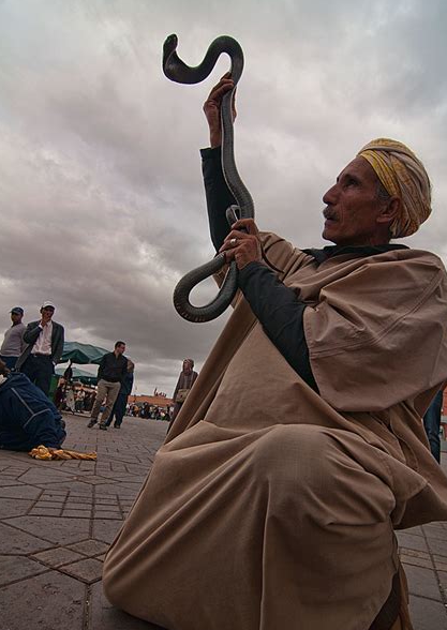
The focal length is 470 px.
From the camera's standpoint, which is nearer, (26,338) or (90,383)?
(26,338)

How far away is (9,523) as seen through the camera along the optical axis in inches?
94.3

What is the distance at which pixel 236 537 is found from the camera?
1129 mm

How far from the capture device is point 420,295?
1.42m

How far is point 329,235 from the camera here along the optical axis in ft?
5.74

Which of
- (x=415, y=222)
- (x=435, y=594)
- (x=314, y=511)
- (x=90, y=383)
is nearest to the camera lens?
(x=314, y=511)

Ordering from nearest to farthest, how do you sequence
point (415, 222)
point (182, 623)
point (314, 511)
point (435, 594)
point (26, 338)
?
point (314, 511) < point (182, 623) < point (415, 222) < point (435, 594) < point (26, 338)

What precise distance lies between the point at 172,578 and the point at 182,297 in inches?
33.3

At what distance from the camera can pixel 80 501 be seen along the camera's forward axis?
10.3ft

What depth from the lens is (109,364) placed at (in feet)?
33.2

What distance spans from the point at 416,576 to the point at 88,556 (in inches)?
64.7

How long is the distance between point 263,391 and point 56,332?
661 cm

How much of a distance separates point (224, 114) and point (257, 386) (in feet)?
3.79

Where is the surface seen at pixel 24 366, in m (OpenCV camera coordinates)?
(-3.02, 0.79, 7.21)

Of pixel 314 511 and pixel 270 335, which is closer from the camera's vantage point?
pixel 314 511

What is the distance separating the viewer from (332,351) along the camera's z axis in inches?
51.1

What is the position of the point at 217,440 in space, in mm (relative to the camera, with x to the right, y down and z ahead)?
(-19, 378, 1416)

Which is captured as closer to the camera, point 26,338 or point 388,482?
point 388,482

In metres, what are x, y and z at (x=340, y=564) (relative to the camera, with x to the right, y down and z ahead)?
(0.27, 0.57, 1.07)

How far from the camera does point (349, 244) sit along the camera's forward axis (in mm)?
1751

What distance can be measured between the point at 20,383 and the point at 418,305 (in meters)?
4.86

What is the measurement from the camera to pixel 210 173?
1961mm

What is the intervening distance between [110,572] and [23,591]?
0.40 meters
